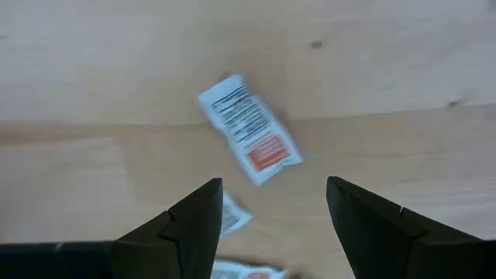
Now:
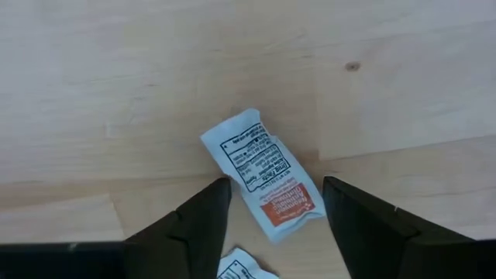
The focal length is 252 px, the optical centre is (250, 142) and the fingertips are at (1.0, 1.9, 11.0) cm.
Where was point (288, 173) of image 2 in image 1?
[266, 127]
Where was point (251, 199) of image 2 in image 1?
[236, 148]
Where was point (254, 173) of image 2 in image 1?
[239, 128]
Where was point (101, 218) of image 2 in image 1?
[105, 158]
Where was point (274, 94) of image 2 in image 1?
[255, 64]
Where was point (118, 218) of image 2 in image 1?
[121, 158]
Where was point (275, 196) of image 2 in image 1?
[256, 146]
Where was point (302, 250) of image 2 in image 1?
[277, 193]
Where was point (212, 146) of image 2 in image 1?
[205, 105]
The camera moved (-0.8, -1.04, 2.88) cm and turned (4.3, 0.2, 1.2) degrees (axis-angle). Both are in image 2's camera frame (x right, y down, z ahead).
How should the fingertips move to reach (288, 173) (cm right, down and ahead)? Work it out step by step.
Match in image 1: (266, 127)
Lens distortion: small
Corrected for the turn = (266, 127) rotated by (-4.3, -0.2, -1.2) degrees = (265, 146)
Disparity in y = 146 - 173 = -27 px
Pixels from centre = 146 - 142 = 4 px
Depth = (focal length * move down - pixels from centre * move ahead) / disparity = (252 * (-1.04) - 4 * 2.88) / (-27) = (-262.08 - 11.52) / (-27) = -273.6 / (-27) = 10.1 cm
Right of the camera = (x - centre x) * depth / focal length = (288 - 250) * 10.1 / 252 = 1.5 cm
Down from the camera = (y - centre y) * depth / focal length = (173 - 142) * 10.1 / 252 = 1.2 cm
Offset = (right, down, depth) - fingertips = (1.5, 1.2, 10.1) - (1.0, 1.9, 11.0) = (0.5, -0.7, -0.9) cm
Between the fingers? yes
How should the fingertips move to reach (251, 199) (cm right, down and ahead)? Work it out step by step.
Match in image 1: (236, 148)
Lens distortion: small
Corrected for the turn = (236, 148) rotated by (-4.3, -0.2, -1.2) degrees = (235, 167)
Disparity in y = 167 - 199 = -32 px
Pixels from centre = 167 - 142 = 25 px
Depth = (focal length * move down - pixels from centre * move ahead) / disparity = (252 * (-1.04) - 25 * 2.88) / (-32) = (-262.08 - 72) / (-32) = -334.08 / (-32) = 10.4 cm
Right of the camera = (x - centre x) * depth / focal length = (251 - 250) * 10.4 / 252 = 0.0 cm
Down from the camera = (y - centre y) * depth / focal length = (199 - 142) * 10.4 / 252 = 2.4 cm
Offset = (right, down, depth) - fingertips = (0.0, 2.4, 10.4) - (1.0, 1.9, 11.0) = (-1.0, 0.5, -0.6) cm
Between the fingers? yes
